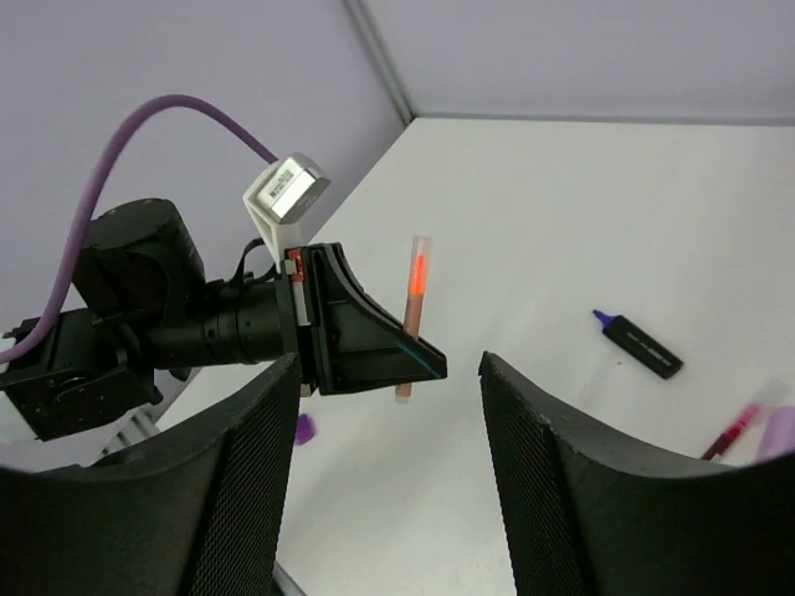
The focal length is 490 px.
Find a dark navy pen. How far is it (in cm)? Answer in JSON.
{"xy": [619, 329], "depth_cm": 47.3}
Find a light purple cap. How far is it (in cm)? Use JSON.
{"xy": [779, 431], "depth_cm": 36.8}
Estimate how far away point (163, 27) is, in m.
0.636
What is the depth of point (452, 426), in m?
0.505
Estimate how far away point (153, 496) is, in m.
0.059
